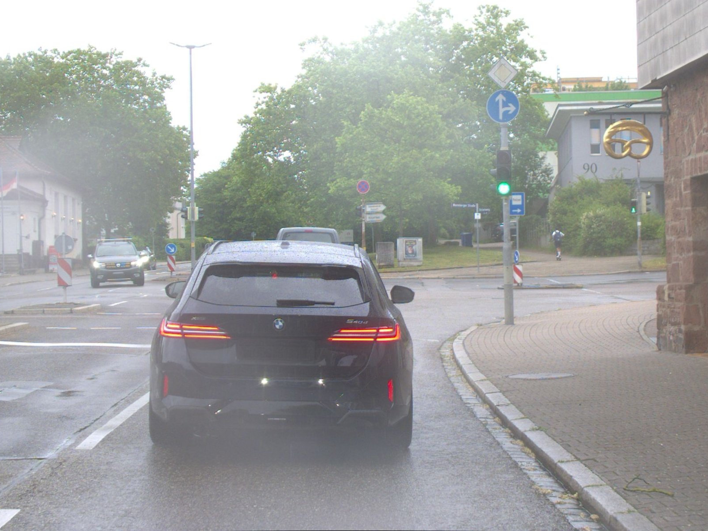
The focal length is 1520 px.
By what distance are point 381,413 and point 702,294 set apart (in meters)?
8.54

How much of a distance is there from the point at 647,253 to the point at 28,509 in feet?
221

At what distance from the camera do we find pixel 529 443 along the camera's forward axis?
11.7 m

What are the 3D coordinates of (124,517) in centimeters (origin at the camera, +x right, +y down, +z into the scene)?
(-146, 160, 964)

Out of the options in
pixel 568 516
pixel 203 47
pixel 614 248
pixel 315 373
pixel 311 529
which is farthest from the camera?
pixel 614 248

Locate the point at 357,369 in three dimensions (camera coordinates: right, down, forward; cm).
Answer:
(2, 67, 988)

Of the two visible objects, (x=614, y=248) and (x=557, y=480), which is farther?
(x=614, y=248)

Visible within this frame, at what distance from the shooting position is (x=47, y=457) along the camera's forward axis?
10.5m

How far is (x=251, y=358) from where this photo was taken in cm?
986

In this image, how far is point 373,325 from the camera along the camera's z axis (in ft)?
32.7

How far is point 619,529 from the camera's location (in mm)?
8142

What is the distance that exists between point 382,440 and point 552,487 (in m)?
1.13

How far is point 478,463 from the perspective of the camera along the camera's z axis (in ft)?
32.8

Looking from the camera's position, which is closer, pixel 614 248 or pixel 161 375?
pixel 161 375

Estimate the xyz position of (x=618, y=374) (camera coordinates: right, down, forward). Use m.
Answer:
(2.75, 1.12, 15.77)

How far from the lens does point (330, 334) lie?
992 centimetres

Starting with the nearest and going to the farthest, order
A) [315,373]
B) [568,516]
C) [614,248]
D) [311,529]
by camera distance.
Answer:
[311,529], [568,516], [315,373], [614,248]

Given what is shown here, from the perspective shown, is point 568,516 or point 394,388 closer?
point 568,516

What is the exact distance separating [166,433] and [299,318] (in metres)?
1.15

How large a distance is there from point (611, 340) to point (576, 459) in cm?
1123

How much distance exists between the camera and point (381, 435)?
32.5ft

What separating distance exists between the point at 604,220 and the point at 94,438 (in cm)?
6700

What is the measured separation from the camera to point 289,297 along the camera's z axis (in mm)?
9985
